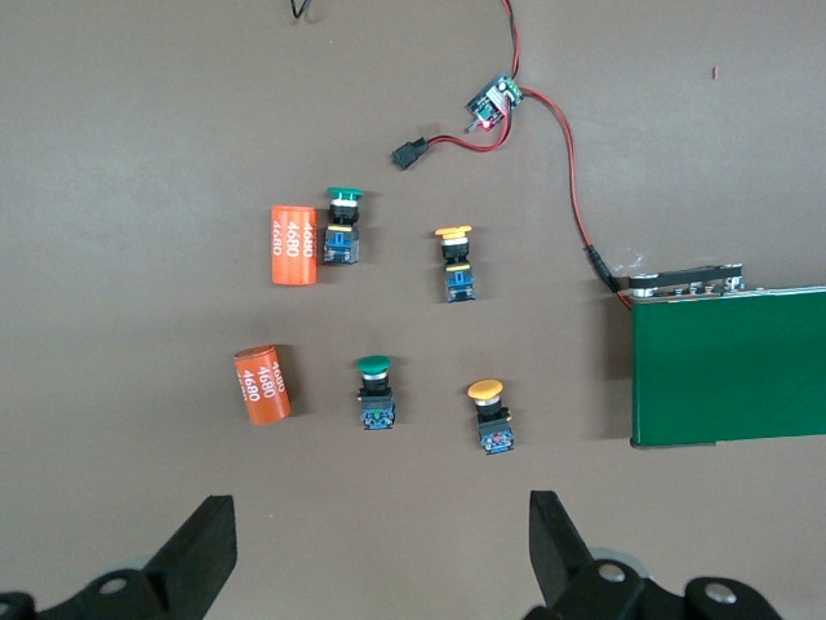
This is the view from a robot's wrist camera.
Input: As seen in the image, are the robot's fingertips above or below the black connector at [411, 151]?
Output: below
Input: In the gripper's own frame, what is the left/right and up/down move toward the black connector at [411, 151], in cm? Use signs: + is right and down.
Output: [0.3, -20.1]
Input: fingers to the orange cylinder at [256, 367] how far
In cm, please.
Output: 41.1
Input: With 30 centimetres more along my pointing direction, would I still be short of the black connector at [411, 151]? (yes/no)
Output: yes
